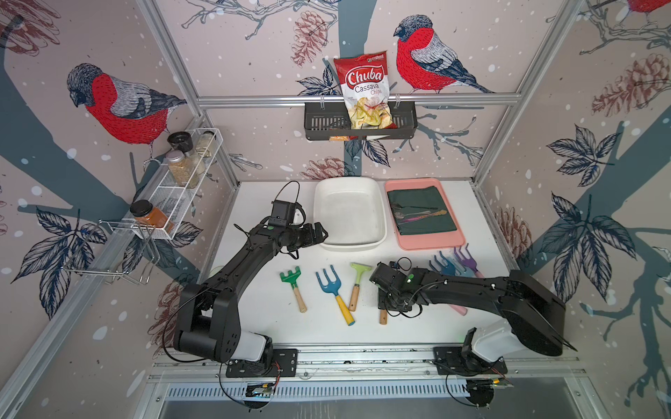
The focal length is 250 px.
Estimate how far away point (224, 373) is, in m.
0.730
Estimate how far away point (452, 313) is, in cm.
84.1
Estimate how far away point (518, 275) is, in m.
0.472
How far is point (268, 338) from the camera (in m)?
0.666
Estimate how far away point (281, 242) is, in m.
0.631
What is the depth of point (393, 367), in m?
0.746
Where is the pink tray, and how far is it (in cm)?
(439, 240), 101.4 cm
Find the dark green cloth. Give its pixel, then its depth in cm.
(430, 197), 115.3 cm
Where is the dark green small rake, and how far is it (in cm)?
(291, 278), 92.0 cm
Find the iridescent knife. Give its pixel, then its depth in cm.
(442, 211), 110.0 cm
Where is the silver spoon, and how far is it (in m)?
(398, 215), 1.069 m
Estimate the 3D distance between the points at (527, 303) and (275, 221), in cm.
59.0
